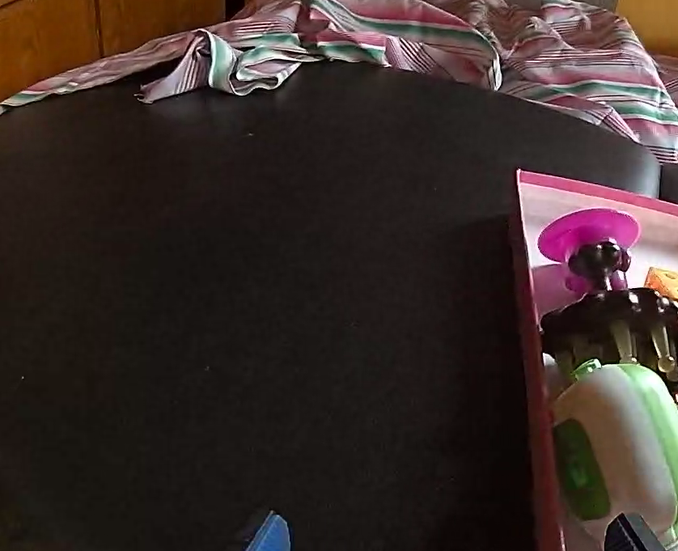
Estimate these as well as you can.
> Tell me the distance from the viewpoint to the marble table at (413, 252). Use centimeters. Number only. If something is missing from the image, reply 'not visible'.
not visible
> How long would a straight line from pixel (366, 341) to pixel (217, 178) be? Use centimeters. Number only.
19.9
